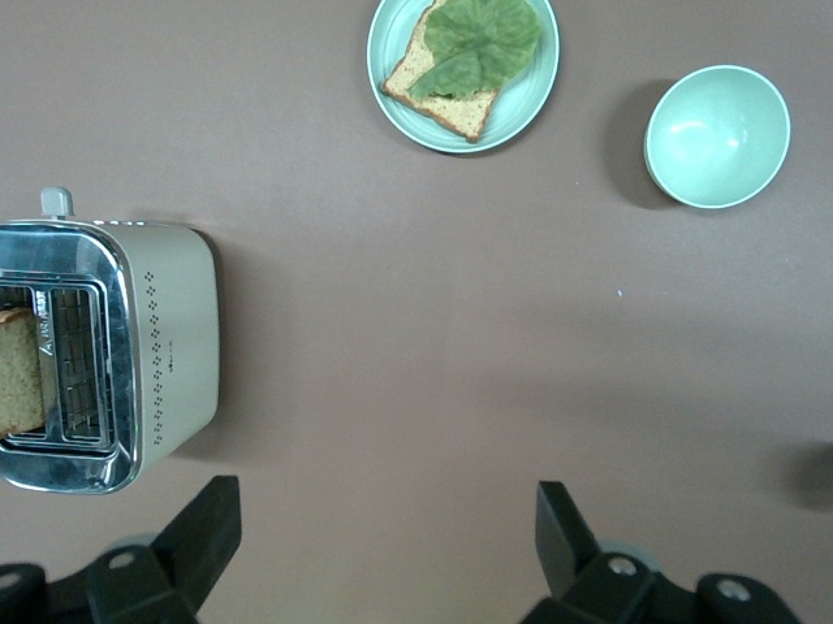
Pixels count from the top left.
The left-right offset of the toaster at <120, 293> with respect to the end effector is 9.8 in to the left.
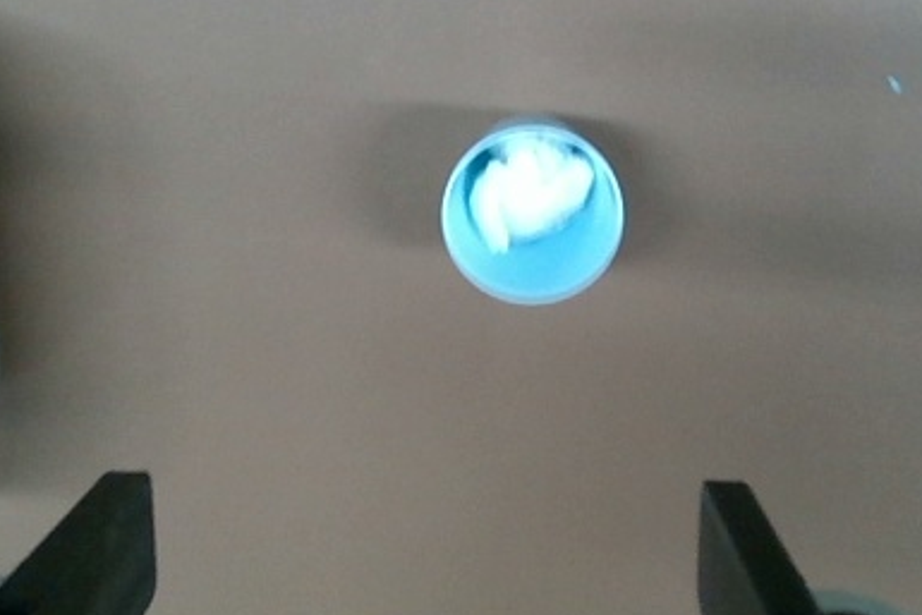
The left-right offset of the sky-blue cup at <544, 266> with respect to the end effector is 1.4 in to the right.
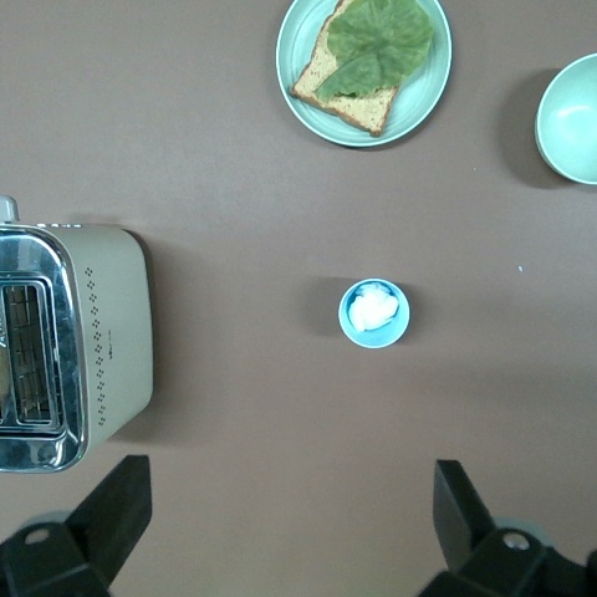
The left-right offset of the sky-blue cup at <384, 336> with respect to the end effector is 3.1 in to the right.
